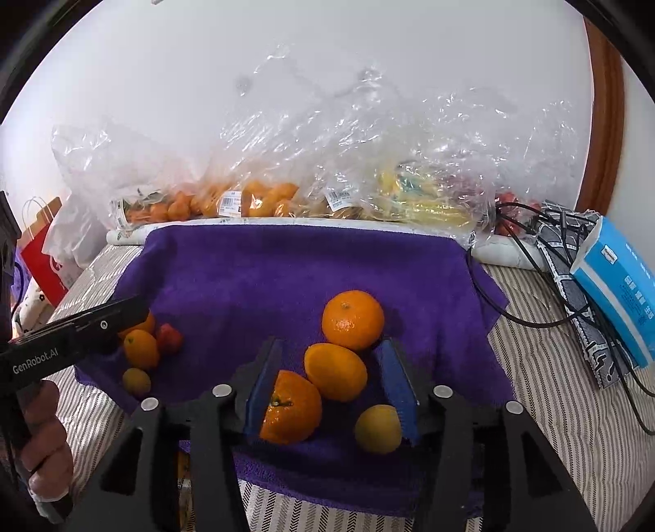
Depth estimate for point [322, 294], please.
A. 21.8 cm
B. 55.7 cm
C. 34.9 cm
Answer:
A
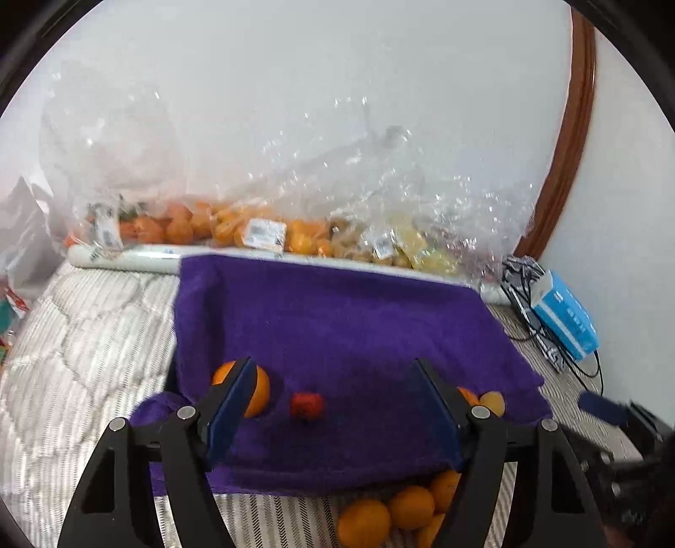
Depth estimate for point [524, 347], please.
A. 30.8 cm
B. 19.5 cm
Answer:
A
